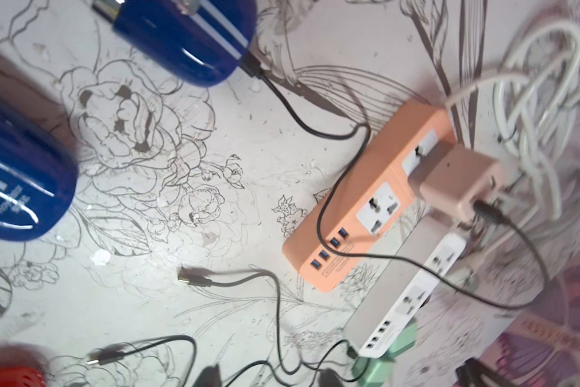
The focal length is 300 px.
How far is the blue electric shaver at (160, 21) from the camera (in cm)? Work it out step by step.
Actual span ≈ 6.6 cm
Opposite edges: (108, 21), (255, 21)
Span in pixels = 255 - 108 = 147 px
Distance = focal length · actual span / span in pixels = 300 · 6.6 / 147 = 13.5 cm
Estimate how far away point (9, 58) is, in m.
0.138
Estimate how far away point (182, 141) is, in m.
0.185
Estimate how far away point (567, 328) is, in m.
0.559
